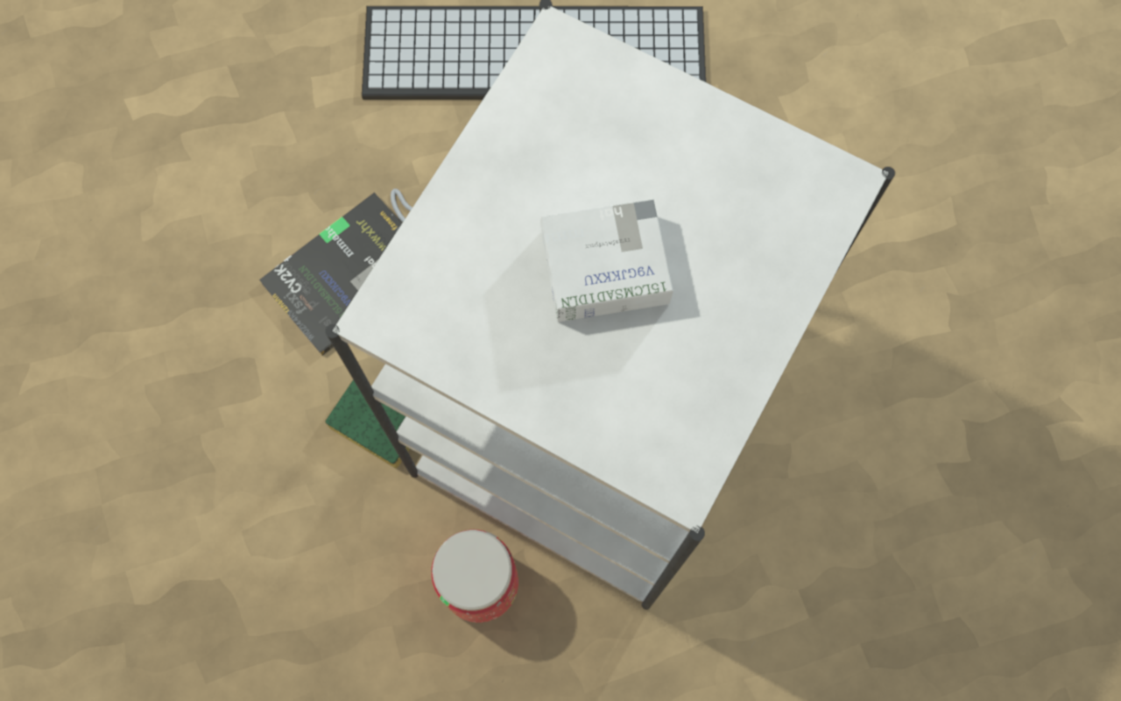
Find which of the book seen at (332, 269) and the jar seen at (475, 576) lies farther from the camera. The book
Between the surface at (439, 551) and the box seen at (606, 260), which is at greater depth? The surface at (439, 551)
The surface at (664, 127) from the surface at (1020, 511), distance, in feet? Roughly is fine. 2 ft
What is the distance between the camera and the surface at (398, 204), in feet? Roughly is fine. 5 ft
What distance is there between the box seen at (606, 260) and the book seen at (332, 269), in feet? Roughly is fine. 2 ft
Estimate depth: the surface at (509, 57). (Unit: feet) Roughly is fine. 5 ft
